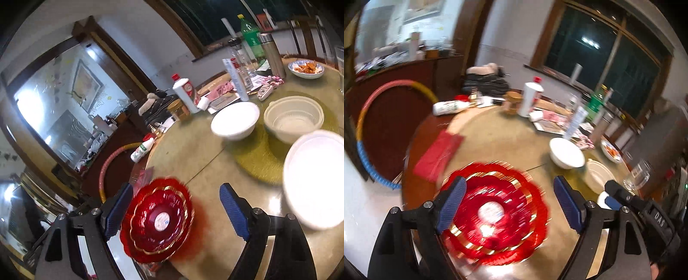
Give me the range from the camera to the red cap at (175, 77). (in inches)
19.0

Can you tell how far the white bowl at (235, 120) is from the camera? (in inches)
12.6

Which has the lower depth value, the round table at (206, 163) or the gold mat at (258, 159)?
gold mat

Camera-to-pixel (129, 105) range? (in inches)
55.9

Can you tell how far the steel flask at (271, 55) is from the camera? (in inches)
11.9

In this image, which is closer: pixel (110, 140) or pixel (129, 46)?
pixel (110, 140)

